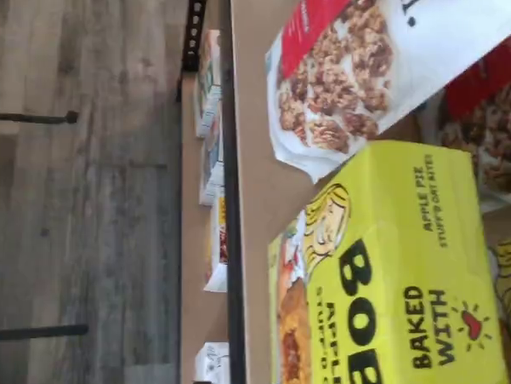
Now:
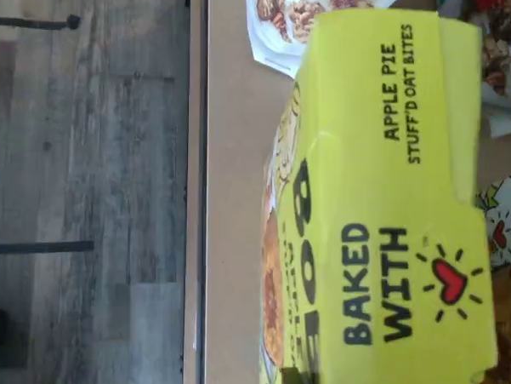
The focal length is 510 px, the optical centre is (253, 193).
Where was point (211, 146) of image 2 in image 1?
[246, 229]
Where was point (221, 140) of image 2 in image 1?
[253, 224]
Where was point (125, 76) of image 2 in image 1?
[121, 164]
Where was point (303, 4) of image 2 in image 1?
[322, 121]
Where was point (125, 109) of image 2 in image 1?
[120, 195]
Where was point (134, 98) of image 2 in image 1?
[129, 185]
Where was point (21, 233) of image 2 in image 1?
[17, 318]
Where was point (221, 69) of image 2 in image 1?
[250, 167]
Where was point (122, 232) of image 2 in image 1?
[117, 314]
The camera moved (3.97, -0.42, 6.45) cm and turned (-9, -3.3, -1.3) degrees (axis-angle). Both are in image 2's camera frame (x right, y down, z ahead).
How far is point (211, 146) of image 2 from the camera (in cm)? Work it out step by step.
Match in image 1: (246, 229)
Lens distortion: small
Corrected for the turn = (246, 229) rotated by (9, 3.3, 1.3) degrees = (276, 149)
Shift in x = 276 - 211 = 65 px
Pixels from centre = 276 - 253 = 23 px
Depth = (focal length * move right - pixels from centre * move ahead) / shift = (510 * 3.97 - 23 * 6.45) / 65 = (2024.7 - 148.35) / 65 = 1876.35 / 65 = 28.9 cm
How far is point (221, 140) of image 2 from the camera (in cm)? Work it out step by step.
Match in image 1: (253, 224)
Lens distortion: small
Corrected for the turn = (253, 224) rotated by (9, 3.3, 1.3) degrees = (283, 144)
Shift in x = 283 - 221 = 62 px
Pixels from centre = 283 - 253 = 30 px
Depth = (focal length * move right - pixels from centre * move ahead) / shift = (510 * 3.97 - 30 * 6.45) / 62 = (2024.7 - 193.5) / 62 = 1831.2 / 62 = 29.5 cm
